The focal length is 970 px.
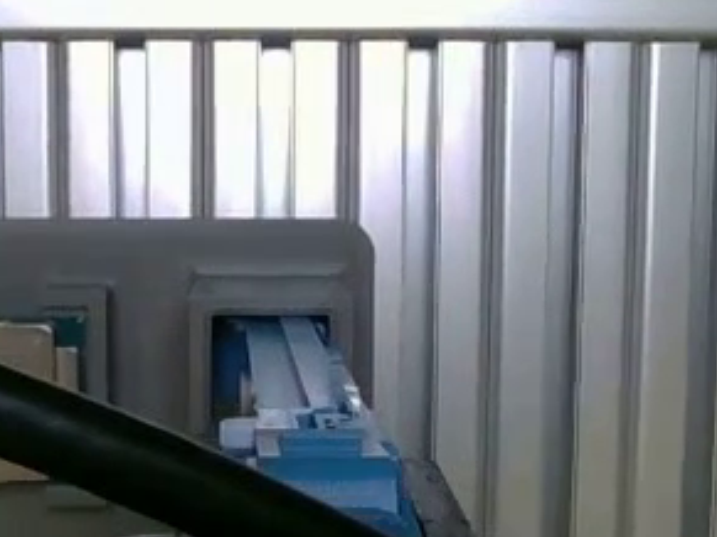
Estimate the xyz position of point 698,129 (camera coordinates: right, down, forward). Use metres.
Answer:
(0.094, -0.039, 0.280)

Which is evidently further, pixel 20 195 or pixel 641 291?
pixel 641 291

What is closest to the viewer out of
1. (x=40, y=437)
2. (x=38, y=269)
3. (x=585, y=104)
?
(x=40, y=437)

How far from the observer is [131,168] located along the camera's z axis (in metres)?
0.261

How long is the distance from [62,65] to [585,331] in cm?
16.3

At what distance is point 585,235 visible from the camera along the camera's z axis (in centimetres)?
27.7

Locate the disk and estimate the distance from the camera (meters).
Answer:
(306, 449), 0.119 meters

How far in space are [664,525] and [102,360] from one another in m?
0.165

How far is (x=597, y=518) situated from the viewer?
0.287 meters

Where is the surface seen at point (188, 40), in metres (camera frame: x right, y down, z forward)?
(-0.047, -0.062, 0.260)

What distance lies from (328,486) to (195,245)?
152mm

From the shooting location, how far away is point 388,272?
10.64 inches

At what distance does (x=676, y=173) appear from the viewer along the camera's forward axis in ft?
0.917

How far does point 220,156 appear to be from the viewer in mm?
264

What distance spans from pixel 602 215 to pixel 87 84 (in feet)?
0.482

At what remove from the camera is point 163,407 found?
10.16 inches

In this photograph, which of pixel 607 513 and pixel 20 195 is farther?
pixel 607 513

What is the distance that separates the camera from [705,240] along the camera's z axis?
0.284 metres
